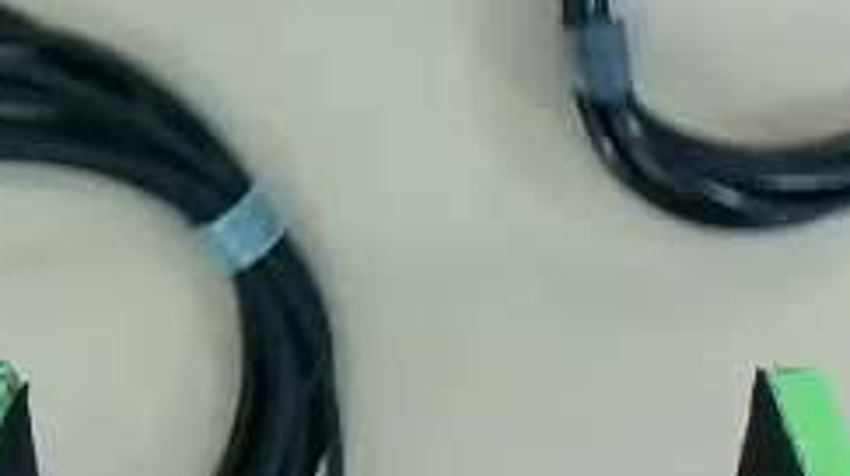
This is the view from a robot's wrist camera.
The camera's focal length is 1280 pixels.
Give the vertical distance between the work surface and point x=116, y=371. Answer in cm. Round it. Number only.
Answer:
0
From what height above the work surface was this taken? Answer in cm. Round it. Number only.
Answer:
24
